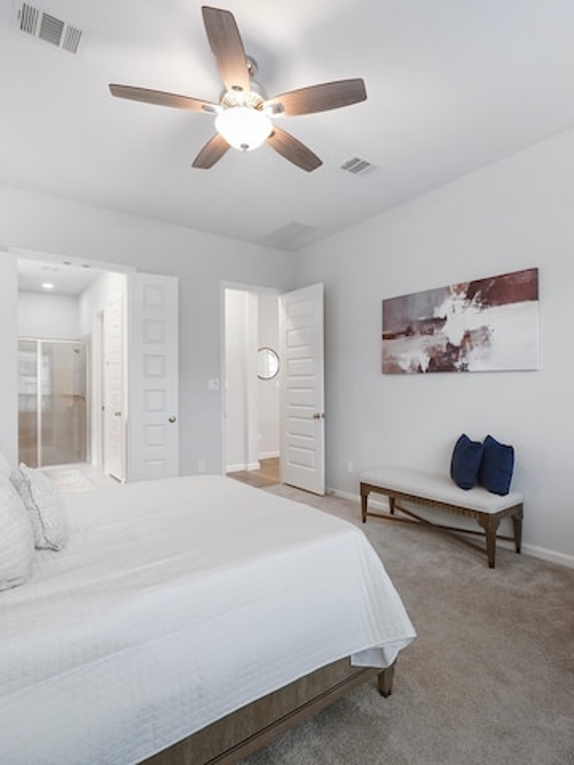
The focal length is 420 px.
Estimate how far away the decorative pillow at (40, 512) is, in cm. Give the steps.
Edge pixels: (23, 463), (53, 551)
Physical size ≈ 33.2 cm
Size in the image = √((53 - 23)² + (551 - 463)²) = 93 px
Depth = focal length · physical size / size in the image = 420 · 33.2 / 93 = 149.9 cm
